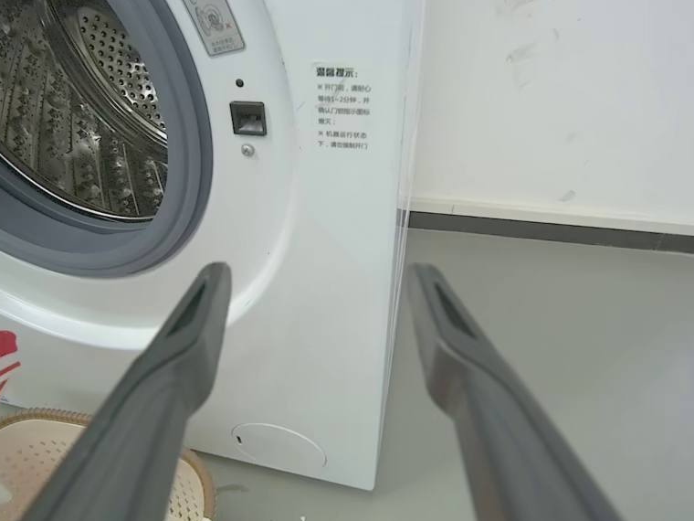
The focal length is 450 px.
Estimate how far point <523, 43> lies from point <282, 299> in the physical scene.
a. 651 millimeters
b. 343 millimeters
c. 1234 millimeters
a
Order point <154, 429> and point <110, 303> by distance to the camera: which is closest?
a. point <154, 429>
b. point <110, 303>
a
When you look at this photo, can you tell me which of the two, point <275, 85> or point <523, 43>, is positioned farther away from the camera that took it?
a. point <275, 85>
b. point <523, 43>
b
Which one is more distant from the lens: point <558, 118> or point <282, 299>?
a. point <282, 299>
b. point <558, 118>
b
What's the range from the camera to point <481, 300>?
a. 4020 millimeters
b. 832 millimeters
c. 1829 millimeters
b
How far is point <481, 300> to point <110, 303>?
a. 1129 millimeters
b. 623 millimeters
b
